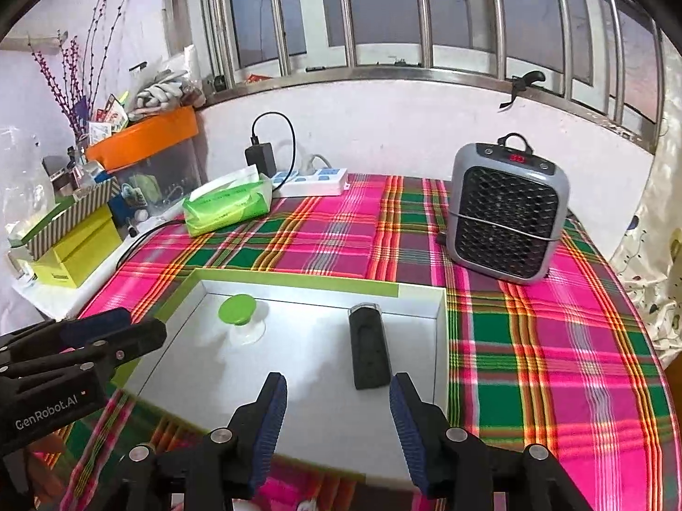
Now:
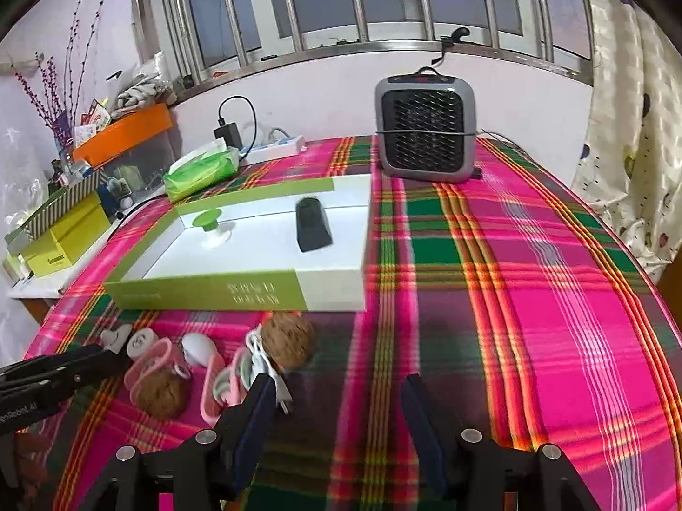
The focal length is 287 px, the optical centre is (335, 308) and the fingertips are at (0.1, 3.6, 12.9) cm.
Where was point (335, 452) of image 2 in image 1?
out of view
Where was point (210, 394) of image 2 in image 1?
out of view
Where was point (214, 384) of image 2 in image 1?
out of view
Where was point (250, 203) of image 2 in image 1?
[290, 289]
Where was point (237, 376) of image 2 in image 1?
out of view
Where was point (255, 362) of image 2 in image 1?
out of view
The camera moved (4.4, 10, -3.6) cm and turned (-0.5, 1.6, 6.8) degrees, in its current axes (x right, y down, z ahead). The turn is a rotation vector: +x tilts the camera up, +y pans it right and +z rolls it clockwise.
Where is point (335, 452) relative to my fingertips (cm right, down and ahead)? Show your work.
Same point in image 1: out of view, so can't triangulate
Estimated depth ≈ 12.1 cm
Right of the camera ≈ 0.0 cm
Down from the camera ≈ 6.7 cm
Offset = (right, down, depth) - fingertips = (0.0, 6.7, 12.1) - (0.1, 3.6, 12.9) = (-0.1, 3.1, -0.8) cm
If I closed now, would that point be between the fingertips? no
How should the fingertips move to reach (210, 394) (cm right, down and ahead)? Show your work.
Same point in image 1: out of view, so can't triangulate
Estimated depth ≈ 13.7 cm
Right of the camera ≈ -6.6 cm
Down from the camera ≈ 4.6 cm
Offset = (right, down, depth) - fingertips = (-6.6, 4.6, 13.7) - (0.1, 3.6, 12.9) = (-6.7, 1.0, 0.8) cm
If I closed now, would that point be between the fingertips? no
